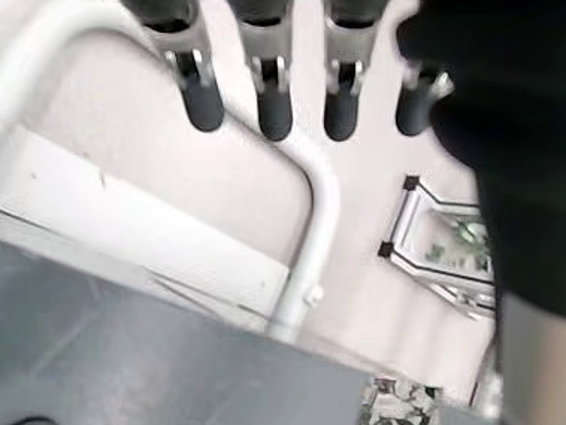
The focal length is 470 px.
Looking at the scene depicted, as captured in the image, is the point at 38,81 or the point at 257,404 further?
the point at 38,81

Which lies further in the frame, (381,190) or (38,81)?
(381,190)

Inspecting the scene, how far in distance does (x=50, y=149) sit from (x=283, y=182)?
41.2 centimetres

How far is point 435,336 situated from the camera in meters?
1.30

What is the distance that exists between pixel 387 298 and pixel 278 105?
1.06 metres

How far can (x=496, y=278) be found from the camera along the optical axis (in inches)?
2.67

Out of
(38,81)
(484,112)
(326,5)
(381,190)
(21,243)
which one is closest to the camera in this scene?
(484,112)

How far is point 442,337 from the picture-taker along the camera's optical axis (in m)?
1.33

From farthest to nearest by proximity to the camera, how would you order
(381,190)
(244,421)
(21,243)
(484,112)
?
(381,190) > (244,421) > (21,243) > (484,112)

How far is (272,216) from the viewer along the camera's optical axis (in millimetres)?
912

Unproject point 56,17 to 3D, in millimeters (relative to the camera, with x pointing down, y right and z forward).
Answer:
(-247, -289, 647)

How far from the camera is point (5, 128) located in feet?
1.96

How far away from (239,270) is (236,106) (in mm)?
294

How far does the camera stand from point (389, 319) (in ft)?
3.84

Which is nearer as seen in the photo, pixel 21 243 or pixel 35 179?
pixel 21 243

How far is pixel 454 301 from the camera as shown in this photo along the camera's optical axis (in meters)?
1.32

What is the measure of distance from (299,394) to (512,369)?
244 millimetres

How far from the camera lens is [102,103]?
0.72 m

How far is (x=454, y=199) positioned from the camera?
1.36 meters

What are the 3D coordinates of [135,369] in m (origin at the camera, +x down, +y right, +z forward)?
(0.077, -0.073, 0.224)

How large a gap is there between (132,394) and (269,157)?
71.9 cm

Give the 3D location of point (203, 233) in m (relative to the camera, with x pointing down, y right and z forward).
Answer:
(0.036, -0.138, 0.809)

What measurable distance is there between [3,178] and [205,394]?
0.52 meters
